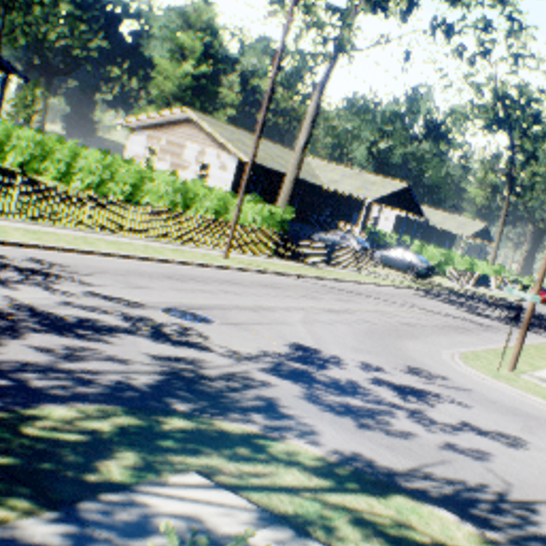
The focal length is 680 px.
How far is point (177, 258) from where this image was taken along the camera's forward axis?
74.8 feet

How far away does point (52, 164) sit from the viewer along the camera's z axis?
1601 inches

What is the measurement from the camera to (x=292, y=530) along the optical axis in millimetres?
6289

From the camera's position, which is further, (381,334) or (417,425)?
(381,334)

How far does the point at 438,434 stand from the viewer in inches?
424

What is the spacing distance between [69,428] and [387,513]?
345cm

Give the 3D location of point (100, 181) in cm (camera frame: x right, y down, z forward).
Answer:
(-850, -461, 3816)

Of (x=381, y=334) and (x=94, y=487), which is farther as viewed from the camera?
(x=381, y=334)

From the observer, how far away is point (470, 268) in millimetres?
62607

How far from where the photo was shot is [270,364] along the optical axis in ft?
41.2

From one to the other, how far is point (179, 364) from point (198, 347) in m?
1.37

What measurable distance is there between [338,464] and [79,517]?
336 centimetres

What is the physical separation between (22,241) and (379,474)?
12.6m

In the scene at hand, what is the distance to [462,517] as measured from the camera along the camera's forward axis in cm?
759

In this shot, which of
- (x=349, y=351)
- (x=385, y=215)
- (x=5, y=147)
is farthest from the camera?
(x=385, y=215)

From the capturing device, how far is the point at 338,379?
41.7 feet

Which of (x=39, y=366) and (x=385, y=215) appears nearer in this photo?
(x=39, y=366)

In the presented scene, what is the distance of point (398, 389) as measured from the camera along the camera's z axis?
1304cm

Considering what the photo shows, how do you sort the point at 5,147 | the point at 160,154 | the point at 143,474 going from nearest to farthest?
the point at 143,474, the point at 5,147, the point at 160,154

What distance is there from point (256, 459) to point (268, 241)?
24206mm

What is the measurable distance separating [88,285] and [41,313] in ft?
10.7

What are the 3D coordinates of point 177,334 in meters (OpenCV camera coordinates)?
(-1.65, 1.17, 13.05)

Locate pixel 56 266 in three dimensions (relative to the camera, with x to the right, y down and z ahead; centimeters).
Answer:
(-470, -8, 1671)
